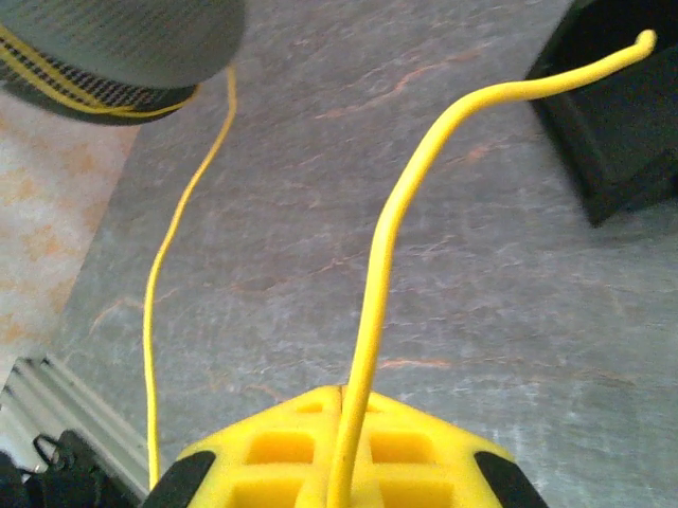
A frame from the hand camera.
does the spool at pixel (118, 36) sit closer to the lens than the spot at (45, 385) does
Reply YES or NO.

YES

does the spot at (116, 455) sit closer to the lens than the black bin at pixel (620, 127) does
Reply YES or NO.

NO

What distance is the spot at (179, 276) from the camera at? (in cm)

Estimated at 48.8 centimeters.

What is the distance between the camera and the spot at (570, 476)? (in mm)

243 millimeters, roughly.

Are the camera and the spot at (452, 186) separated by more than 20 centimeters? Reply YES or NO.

YES

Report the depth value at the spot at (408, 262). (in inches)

Roughly 13.3 inches.

